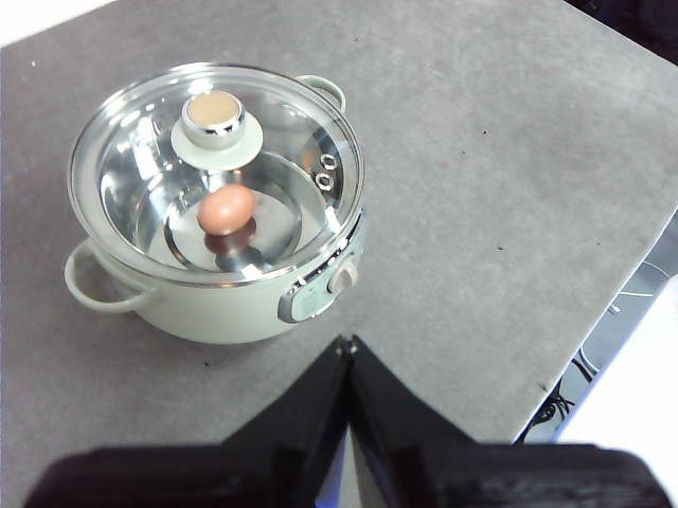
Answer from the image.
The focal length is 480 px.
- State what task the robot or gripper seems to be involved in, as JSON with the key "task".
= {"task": "cooking with a small electric cooker"}
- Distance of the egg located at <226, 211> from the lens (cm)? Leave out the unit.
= 45.6
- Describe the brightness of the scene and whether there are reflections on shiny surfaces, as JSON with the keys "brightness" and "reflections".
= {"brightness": "bright", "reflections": true}
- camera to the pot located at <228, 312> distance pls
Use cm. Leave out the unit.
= 38.7
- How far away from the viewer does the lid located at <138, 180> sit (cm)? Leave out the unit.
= 44.0
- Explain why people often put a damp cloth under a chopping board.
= A damp cloth keeps the chopping board from sliding while you cut.
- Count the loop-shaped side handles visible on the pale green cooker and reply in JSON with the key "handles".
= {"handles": 2}
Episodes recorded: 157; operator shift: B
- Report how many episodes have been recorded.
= 157 episodes have been recorded.
